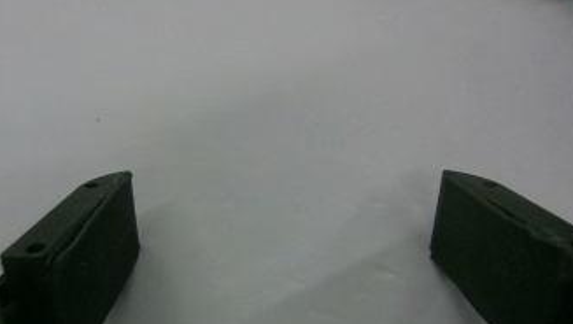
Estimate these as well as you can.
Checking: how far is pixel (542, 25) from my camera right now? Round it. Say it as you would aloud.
Sixteen centimetres.

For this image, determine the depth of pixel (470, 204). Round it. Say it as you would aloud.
Eight centimetres.

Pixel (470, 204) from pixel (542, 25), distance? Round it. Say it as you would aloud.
Twelve centimetres.

